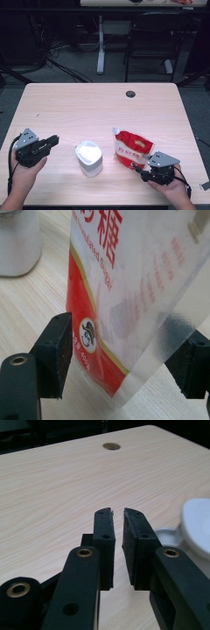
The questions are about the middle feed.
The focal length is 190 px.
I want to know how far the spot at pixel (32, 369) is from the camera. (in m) 0.062
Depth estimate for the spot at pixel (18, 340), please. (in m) 0.154
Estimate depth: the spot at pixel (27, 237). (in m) 0.178
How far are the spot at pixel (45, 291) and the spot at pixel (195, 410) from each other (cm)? 16.6
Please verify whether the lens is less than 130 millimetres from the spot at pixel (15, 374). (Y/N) Y.
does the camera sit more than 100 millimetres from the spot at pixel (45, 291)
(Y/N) Y.
